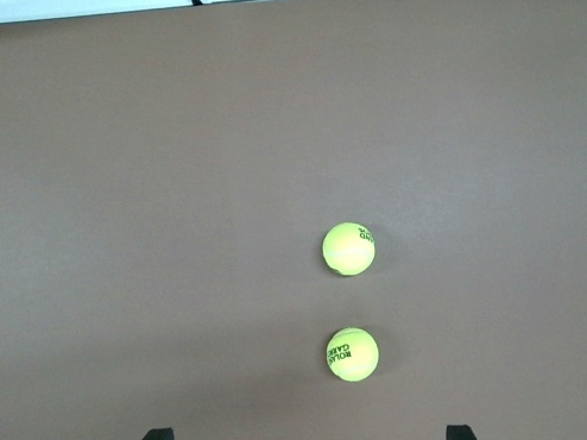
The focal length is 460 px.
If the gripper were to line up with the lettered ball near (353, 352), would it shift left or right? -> Right
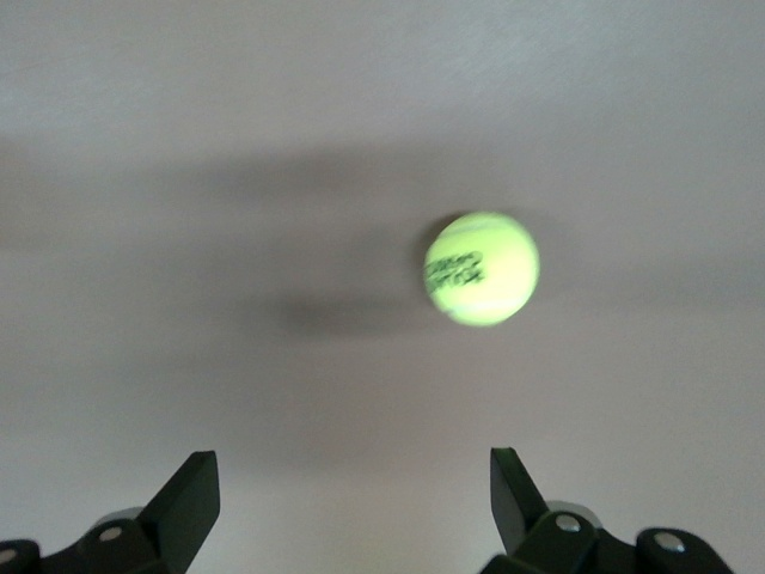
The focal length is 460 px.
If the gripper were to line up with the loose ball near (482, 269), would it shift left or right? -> Right
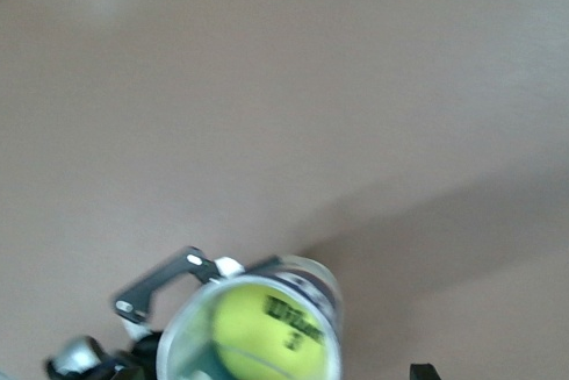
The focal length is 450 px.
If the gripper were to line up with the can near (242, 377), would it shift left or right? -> Left
